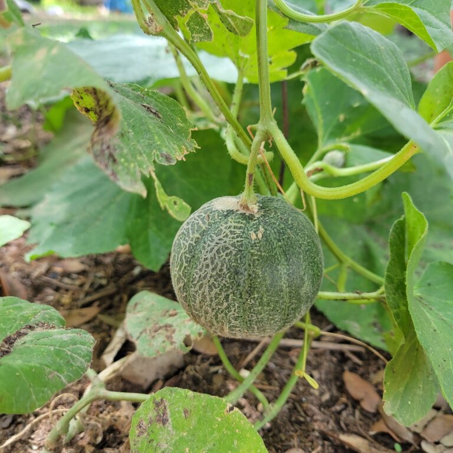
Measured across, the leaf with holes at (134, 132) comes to 7.1 cm.
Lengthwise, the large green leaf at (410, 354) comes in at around 14.9 cm.
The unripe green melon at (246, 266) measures 9.0 cm across.
